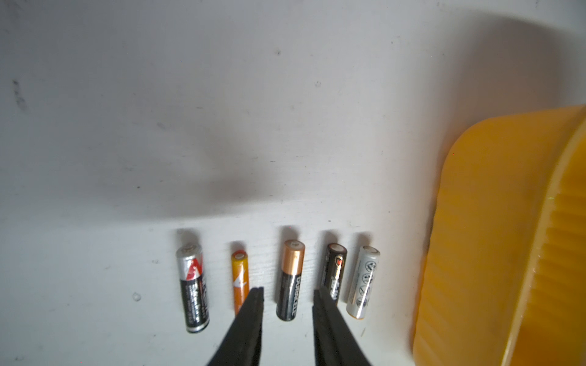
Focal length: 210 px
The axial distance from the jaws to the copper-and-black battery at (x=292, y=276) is 1.1 in.
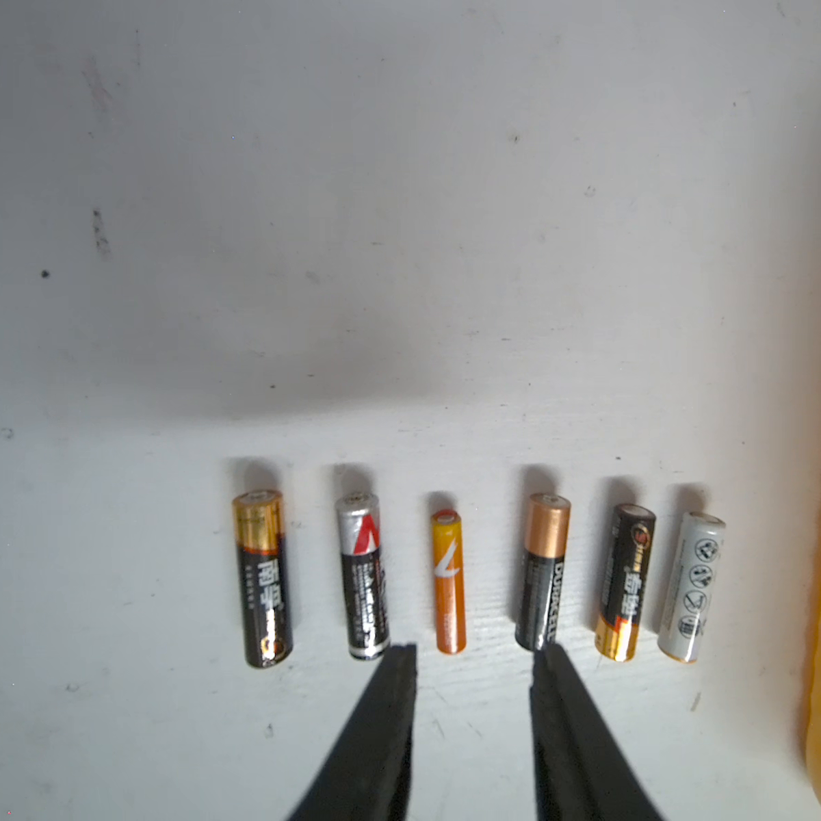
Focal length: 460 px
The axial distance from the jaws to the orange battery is 1.8 in.
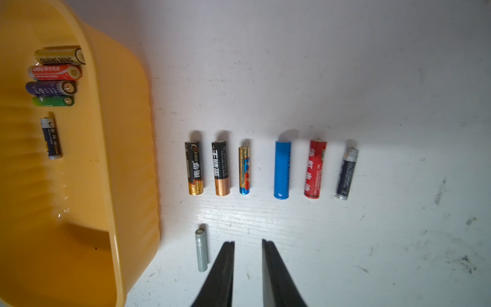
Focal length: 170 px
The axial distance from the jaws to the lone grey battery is 2.2 in.
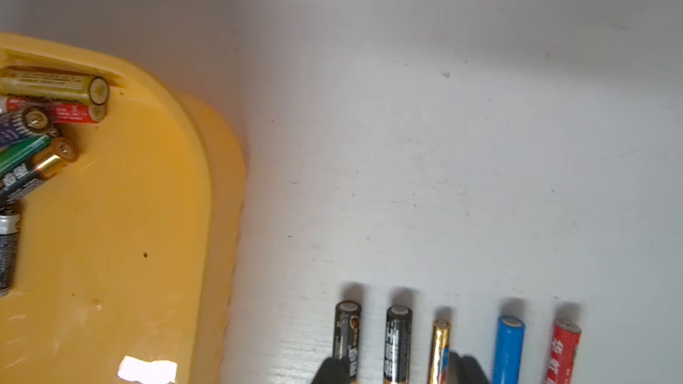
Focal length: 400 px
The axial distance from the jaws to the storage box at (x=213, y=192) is 2.5 in.
